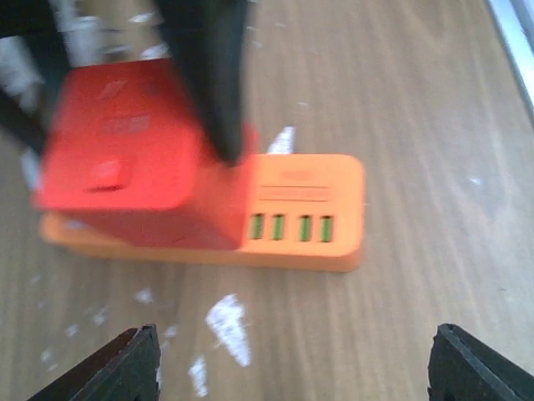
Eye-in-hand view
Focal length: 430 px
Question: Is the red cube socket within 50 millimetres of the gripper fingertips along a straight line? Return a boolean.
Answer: false

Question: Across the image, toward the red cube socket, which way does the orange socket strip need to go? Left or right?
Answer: left

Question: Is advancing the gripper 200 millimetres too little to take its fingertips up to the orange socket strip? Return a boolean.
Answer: false

